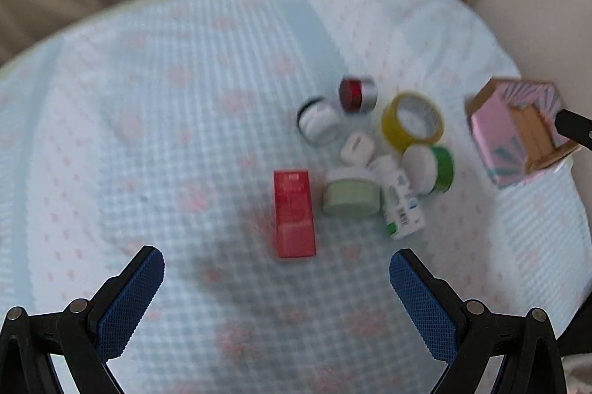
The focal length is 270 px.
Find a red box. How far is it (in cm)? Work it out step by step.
Location: (292, 212)
Opposite edges: (293, 170), (295, 258)
Size in the image = √((295 - 293)² + (258 - 170)²) = 88 px
Real size ≈ 9.8 cm
Depth = focal length · real size / size in the image = 270 · 9.8 / 88 = 30.1 cm
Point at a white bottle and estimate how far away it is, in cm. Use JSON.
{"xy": [399, 198], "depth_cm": 29.8}
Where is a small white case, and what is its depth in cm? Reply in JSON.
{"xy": [357, 148], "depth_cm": 35.0}
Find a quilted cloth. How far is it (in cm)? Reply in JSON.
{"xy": [147, 150], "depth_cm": 33.7}
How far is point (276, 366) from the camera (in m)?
0.250
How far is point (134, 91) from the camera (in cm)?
36.9
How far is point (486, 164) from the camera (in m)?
0.365
